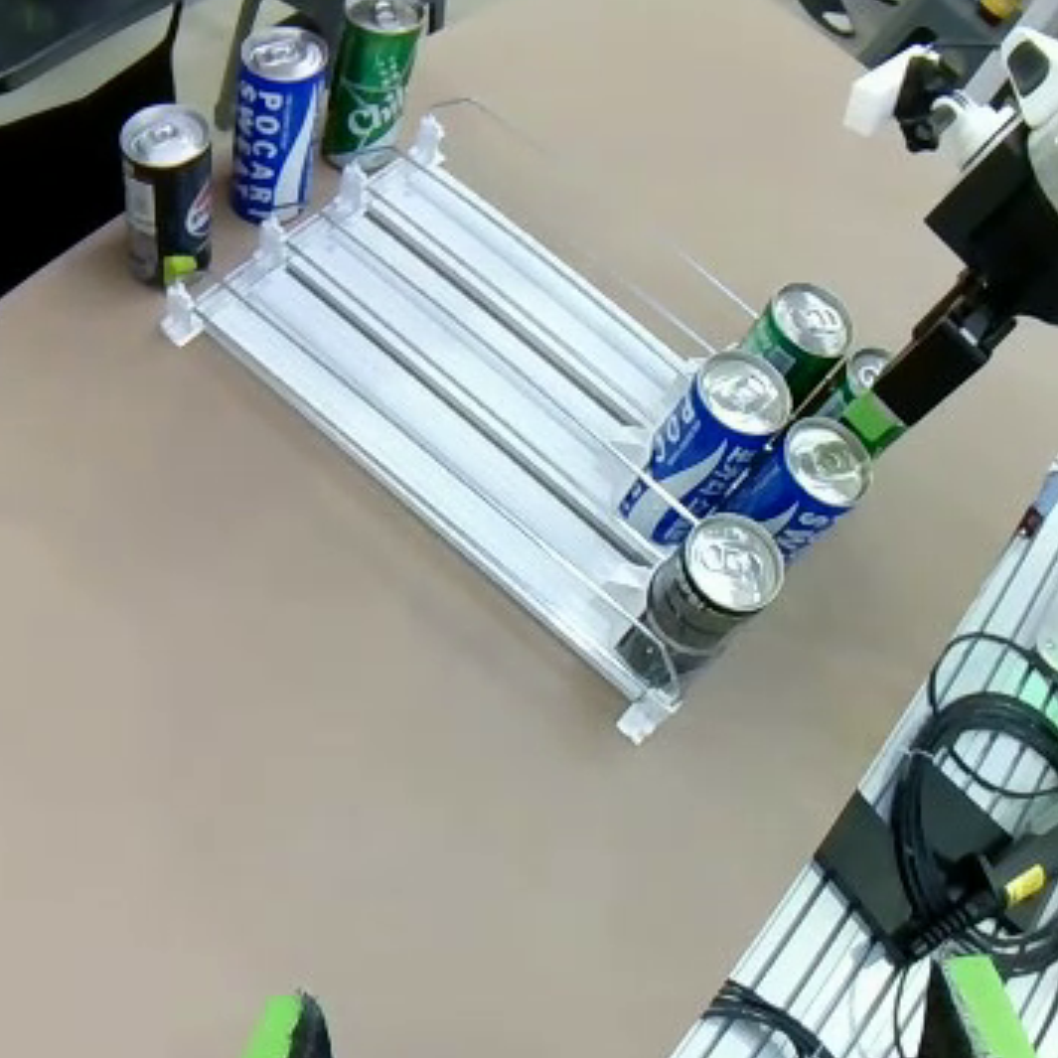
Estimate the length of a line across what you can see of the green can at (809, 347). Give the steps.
Real size: about 4.9 cm
Endpoints: (770, 308), (833, 371)
Size in the image = sqrt((833 - 770)^2 + (371 - 308)^2) = 89 px
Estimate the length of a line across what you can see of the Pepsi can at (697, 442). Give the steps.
Real size: about 5.0 cm
Endpoints: (666, 419), (742, 476)
Size in the image = sqrt((742 - 666)^2 + (476 - 419)^2) = 95 px
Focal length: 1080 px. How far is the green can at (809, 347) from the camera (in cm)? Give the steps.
Depth = focal length * real size / size in the image = 1080 * 4.9 / 89 = 59.5 cm
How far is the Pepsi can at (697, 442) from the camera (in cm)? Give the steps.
Depth = focal length * real size / size in the image = 1080 * 5.0 / 95 = 56.8 cm
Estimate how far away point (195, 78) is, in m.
1.776
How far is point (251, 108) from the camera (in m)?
0.560
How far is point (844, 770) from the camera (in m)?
0.643
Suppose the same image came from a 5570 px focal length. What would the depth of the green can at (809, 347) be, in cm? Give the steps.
Depth = focal length * real size / size in the image = 5570 * 4.9 / 89 = 306.7 cm
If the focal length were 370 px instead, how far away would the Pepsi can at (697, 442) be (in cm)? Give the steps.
Depth = focal length * real size / size in the image = 370 * 5.0 / 95 = 19.5 cm
